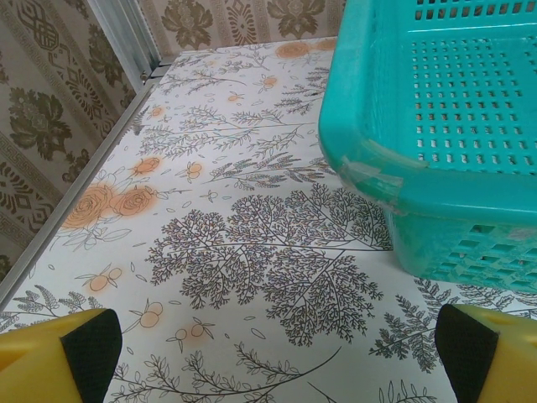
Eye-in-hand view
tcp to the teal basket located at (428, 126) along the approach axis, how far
Approximately 17.4 centimetres.
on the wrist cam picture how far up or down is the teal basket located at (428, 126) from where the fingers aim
Estimate: 1.7 centimetres up.
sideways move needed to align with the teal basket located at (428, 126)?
My estimate is 11.5 centimetres to the right.
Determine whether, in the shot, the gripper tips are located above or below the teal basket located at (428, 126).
In the shot, the gripper tips are below the teal basket located at (428, 126).
